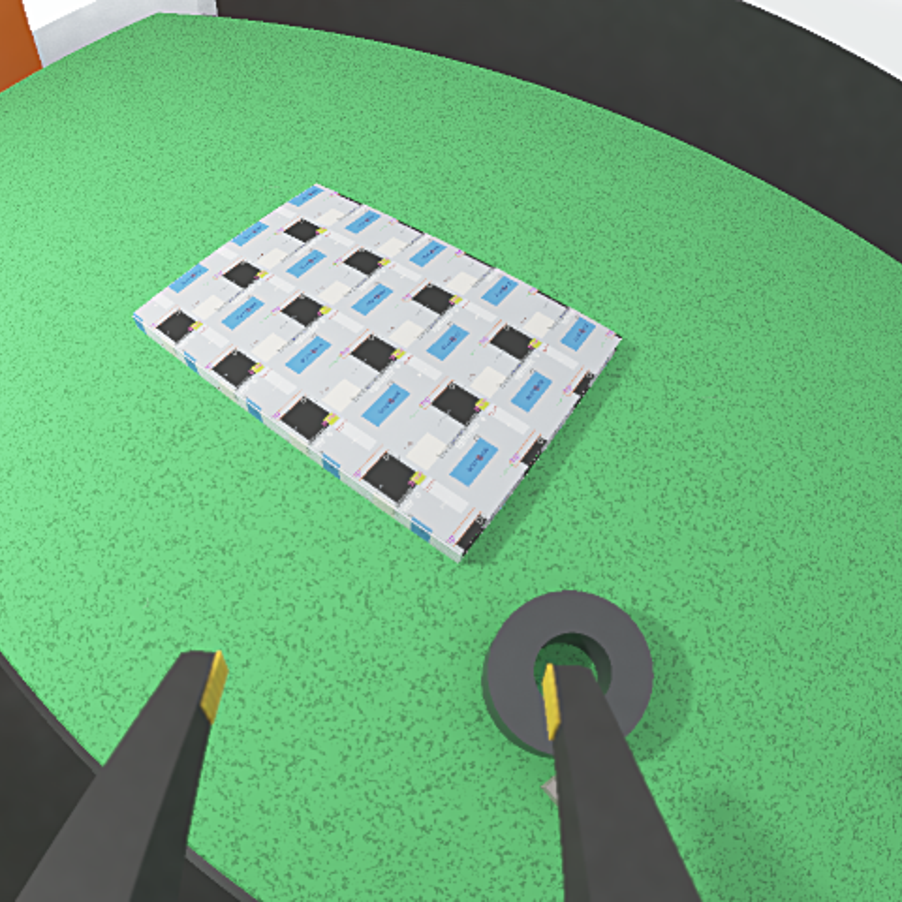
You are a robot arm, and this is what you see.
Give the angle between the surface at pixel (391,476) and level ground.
approximately 0 degrees

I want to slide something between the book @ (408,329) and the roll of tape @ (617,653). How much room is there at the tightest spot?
approximately 34 mm

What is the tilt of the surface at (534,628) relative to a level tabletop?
approximately 0 degrees

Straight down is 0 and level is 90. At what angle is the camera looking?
approximately 32 degrees

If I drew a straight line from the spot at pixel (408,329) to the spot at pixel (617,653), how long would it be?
approximately 193 mm

